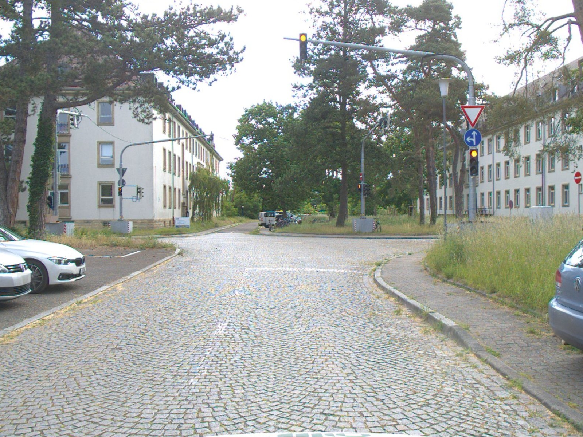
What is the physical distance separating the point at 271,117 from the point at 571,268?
191ft

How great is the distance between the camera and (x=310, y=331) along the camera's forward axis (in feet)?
25.3

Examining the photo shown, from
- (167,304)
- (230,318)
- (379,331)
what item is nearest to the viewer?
(379,331)

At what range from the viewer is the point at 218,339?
746cm

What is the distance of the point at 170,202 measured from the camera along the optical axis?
61418mm

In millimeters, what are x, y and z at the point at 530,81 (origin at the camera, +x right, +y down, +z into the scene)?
(10280, -5625, 25239)

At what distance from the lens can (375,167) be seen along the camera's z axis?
44444mm

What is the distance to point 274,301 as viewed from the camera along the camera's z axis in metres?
10.3

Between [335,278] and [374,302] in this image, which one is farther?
[335,278]

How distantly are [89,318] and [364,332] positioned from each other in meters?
4.22

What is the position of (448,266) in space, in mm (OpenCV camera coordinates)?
(3468, 1005, 12975)

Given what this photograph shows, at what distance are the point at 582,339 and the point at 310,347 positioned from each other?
2865mm

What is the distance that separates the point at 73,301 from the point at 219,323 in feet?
13.4

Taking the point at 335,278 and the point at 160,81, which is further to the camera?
the point at 160,81

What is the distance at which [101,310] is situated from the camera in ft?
32.0

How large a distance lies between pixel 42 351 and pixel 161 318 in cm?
207

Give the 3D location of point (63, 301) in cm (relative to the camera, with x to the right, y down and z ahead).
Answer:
(-423, 147, 1093)

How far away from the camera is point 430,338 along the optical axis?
24.3 feet

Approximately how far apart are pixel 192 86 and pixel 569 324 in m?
20.3

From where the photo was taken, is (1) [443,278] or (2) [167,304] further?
(1) [443,278]

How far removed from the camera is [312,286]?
12.7 meters

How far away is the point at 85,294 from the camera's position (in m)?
12.1

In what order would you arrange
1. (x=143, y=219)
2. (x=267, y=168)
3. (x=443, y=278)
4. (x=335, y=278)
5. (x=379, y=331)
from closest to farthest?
(x=379, y=331) < (x=443, y=278) < (x=335, y=278) < (x=143, y=219) < (x=267, y=168)
